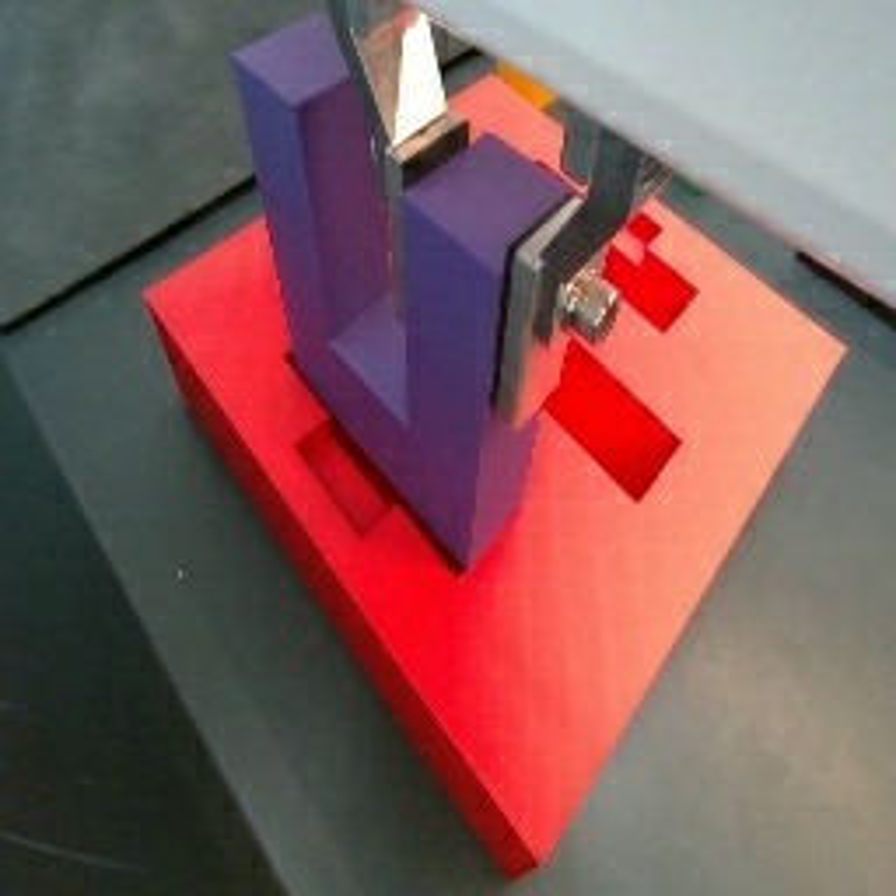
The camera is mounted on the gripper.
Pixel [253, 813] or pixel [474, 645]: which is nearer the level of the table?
Pixel [253, 813]

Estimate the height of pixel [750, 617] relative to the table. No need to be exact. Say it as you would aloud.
Zero centimetres

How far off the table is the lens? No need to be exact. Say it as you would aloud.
Twenty-two centimetres

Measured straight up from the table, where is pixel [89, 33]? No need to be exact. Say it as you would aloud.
Seven centimetres

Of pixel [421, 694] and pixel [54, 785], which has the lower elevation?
Pixel [421, 694]

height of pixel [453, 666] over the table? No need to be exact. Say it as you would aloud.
Five centimetres

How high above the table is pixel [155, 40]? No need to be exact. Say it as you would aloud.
Six centimetres

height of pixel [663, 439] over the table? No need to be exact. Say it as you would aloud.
Five centimetres

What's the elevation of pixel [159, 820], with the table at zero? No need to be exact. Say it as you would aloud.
Four centimetres

